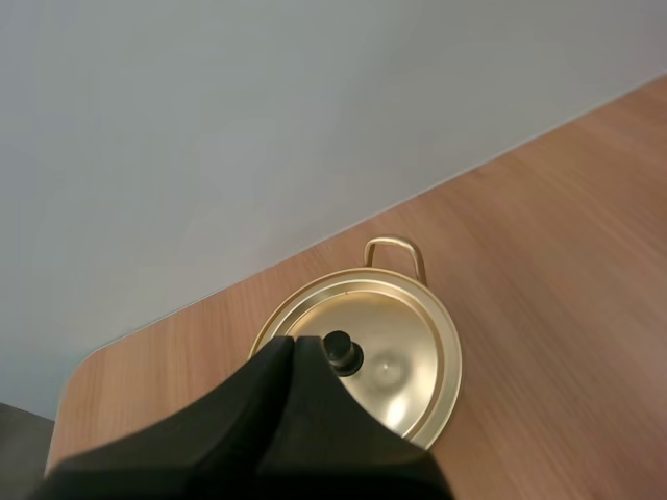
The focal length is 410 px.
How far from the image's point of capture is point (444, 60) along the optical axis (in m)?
0.375

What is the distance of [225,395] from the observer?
0.081 meters

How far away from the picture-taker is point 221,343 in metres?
0.441

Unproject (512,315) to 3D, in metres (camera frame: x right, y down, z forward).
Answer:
(0.149, 0.058, 0.352)

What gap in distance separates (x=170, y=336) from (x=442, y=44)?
16.68 inches

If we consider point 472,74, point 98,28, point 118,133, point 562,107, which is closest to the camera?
point 98,28

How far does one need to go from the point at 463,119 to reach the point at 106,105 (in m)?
0.333

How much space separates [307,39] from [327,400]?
320 millimetres

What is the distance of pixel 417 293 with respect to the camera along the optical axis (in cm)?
31.6

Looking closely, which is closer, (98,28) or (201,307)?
(98,28)

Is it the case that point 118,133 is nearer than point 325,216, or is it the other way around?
point 118,133

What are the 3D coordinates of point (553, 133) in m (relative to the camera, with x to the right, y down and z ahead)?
(0.247, -0.134, 0.467)

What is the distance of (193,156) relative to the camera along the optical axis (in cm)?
36.7

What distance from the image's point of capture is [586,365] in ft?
1.009

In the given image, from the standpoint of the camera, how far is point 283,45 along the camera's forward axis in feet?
1.064

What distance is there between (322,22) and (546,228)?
0.278 meters

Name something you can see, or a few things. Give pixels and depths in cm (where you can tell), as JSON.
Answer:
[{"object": "loop handle", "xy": [396, 251]}, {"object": "black knob", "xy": [341, 351], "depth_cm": 27.5}]

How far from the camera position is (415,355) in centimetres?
28.8
